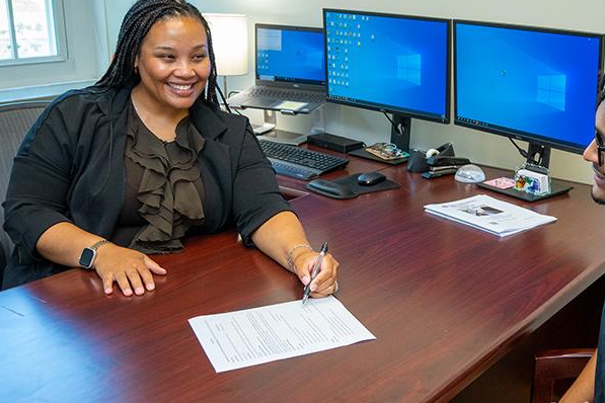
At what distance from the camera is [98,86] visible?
6.41 feet

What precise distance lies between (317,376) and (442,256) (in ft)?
1.98

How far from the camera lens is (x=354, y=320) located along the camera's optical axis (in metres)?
1.42

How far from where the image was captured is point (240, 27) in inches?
120

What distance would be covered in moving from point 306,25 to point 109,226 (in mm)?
1515

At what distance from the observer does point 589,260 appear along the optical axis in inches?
67.3

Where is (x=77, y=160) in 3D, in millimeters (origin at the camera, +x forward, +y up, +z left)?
(1835, 99, 541)

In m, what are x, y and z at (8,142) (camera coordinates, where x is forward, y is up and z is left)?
(2.08, 0.16, 0.79)

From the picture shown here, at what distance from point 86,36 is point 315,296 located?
9.01 feet

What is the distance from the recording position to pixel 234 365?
4.15 feet

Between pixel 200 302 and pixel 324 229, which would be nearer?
pixel 200 302

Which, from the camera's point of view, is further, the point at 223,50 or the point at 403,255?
the point at 223,50

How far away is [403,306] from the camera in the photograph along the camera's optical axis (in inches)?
58.0

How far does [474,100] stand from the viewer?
2351mm

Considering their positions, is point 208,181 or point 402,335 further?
point 208,181

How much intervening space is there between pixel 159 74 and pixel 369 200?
27.7 inches

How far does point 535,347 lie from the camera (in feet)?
6.85

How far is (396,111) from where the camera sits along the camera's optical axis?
102 inches

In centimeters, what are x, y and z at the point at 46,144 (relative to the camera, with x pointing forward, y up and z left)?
(181, 14, 61)

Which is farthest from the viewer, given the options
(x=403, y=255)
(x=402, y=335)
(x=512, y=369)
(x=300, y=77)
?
(x=300, y=77)

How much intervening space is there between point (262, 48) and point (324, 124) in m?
0.40

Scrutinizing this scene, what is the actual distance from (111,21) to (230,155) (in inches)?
83.1

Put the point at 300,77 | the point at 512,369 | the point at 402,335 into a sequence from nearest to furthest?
1. the point at 402,335
2. the point at 512,369
3. the point at 300,77
